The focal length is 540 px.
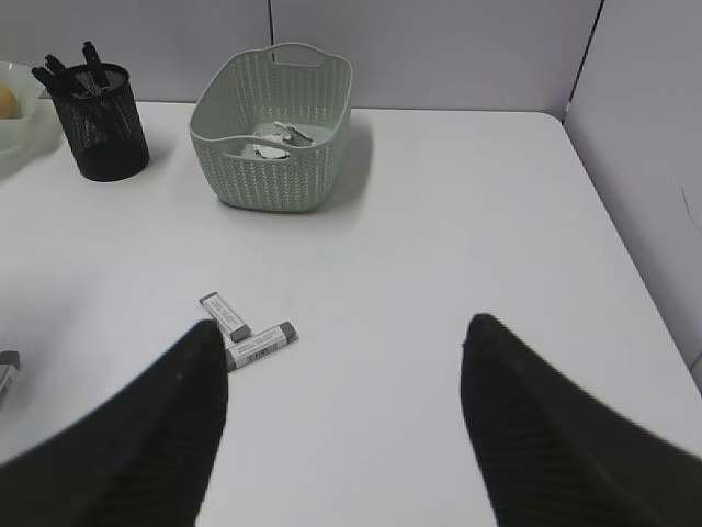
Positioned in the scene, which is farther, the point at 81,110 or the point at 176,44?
the point at 176,44

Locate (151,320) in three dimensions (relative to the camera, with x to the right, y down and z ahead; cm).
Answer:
(-17.0, 6.5, 45.7)

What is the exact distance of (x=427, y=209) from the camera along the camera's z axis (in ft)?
1.885

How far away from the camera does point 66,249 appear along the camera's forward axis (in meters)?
0.518

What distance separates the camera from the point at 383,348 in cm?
43.9

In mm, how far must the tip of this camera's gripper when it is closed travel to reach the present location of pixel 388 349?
324

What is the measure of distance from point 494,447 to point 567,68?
0.694 meters

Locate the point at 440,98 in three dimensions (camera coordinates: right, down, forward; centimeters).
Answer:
(11.7, -19.5, 72.5)

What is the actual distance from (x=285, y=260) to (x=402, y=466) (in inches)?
8.66

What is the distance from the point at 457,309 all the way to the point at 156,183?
1.168 feet

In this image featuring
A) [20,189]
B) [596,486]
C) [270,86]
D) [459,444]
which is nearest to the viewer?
[596,486]

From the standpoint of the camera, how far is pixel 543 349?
1.451ft

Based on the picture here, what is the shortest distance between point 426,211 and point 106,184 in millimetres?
350

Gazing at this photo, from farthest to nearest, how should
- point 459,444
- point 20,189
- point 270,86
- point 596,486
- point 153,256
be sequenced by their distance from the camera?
1. point 270,86
2. point 20,189
3. point 153,256
4. point 459,444
5. point 596,486

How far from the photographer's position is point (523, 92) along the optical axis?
2.355ft

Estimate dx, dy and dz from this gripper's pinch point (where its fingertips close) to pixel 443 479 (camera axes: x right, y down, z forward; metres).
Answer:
(0.062, 0.132, 0.241)

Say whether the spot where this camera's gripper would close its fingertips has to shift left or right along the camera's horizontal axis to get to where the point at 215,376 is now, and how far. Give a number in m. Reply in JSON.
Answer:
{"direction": "left", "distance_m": 0.027}

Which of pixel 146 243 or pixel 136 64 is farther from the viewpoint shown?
pixel 136 64

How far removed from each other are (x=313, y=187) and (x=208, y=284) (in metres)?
0.139

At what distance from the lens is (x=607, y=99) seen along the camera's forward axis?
0.618 meters

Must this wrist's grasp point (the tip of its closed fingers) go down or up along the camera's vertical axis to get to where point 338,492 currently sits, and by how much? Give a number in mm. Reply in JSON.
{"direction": "down", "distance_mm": 137}

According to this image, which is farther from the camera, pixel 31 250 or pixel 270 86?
pixel 270 86

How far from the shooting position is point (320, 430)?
0.386m

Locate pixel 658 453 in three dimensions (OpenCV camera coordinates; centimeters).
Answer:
(3.9, 2.7, 6.9)

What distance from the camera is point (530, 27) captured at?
662 mm

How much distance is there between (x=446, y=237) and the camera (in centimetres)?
54.1

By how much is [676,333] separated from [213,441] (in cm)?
47.9
